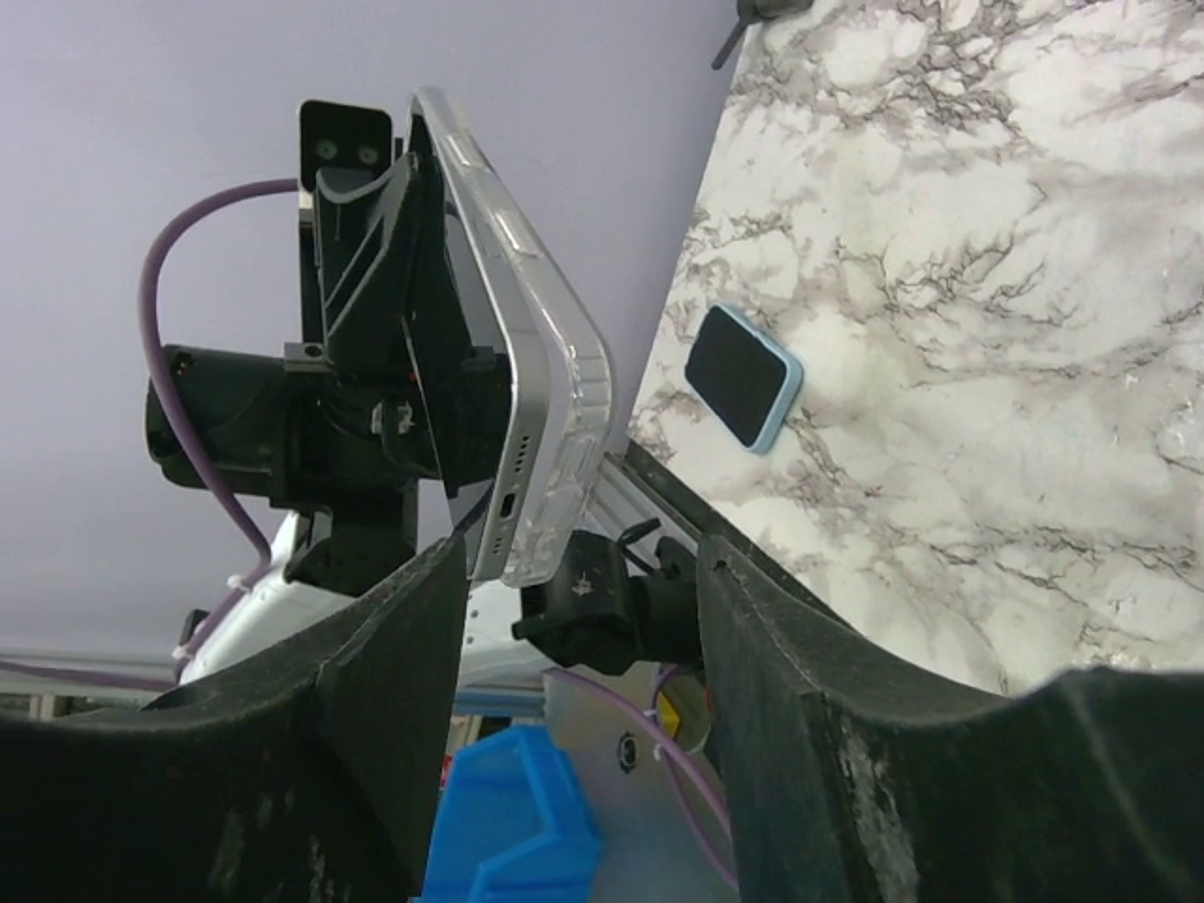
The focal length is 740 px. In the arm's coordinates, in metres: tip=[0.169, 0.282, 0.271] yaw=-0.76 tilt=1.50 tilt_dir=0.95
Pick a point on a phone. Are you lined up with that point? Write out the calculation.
Phone: at (745, 377)
Where the gripper would land if lowered straight down: right of the picture
Gap right in the picture ≈ -0.235 m
Gap up in the picture ≈ 0.280 m
Picture right, in the arm's axes = (cos(yaw), sin(yaw)) = (cos(-0.76), sin(-0.76)) = (0.725, -0.689)
Picture up, in the arm's axes = (-sin(yaw), cos(yaw)) = (0.689, 0.725)
Move = gap right × picture right + gap up × picture up = -0.235 × (0.725, -0.689) + 0.280 × (0.689, 0.725) = (0.023, 0.365) m
New position = tip + move = (0.169, 0.282) + (0.023, 0.365) = (0.192, 0.647) m
Distance to move = √(0.023² + 0.365²) = 0.366 m
Lined up (within 0.02 m)? 0.366 ≥ 0.02, so no
